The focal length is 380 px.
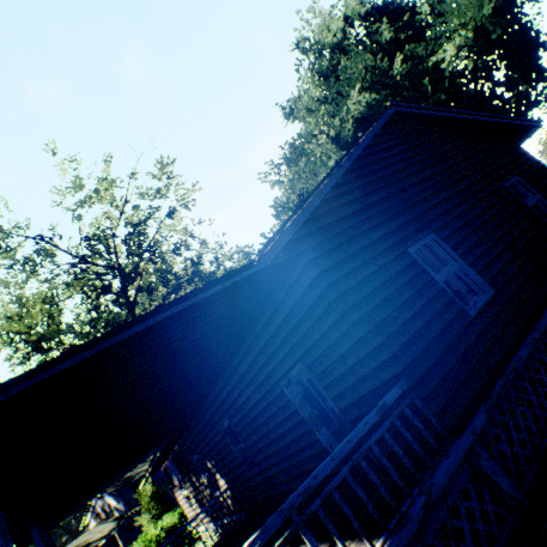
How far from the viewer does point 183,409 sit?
11203 mm

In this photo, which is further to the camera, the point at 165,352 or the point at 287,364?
the point at 287,364

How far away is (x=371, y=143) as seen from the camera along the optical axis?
905cm

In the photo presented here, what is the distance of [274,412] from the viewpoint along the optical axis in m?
9.15

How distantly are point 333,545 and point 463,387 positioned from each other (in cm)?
292

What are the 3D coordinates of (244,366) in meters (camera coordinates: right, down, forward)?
(-0.69, 2.21, 9.41)

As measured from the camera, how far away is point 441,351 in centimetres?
612

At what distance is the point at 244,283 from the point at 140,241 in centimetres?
2331

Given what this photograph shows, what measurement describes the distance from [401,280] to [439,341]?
1156 mm

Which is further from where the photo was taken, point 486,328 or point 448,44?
point 448,44

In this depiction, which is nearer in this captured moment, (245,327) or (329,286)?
(329,286)

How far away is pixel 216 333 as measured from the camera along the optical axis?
686cm

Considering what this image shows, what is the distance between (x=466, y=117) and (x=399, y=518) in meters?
10.2

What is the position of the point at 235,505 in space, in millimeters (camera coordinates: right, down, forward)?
(-1249, 7482, 13108)

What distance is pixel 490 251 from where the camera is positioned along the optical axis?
26.6 ft

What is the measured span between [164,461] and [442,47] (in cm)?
3452

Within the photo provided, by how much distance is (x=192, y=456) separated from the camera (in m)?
16.1

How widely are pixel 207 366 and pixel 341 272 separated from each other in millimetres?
4039

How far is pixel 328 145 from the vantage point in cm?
3050

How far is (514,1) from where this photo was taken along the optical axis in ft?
79.1

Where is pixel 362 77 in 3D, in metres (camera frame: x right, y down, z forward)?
(7.32, -16.26, 30.45)

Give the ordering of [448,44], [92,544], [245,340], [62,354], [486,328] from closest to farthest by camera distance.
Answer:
[62,354] → [486,328] → [245,340] → [448,44] → [92,544]

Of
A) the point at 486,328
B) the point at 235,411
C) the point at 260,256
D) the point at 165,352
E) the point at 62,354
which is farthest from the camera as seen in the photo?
the point at 235,411
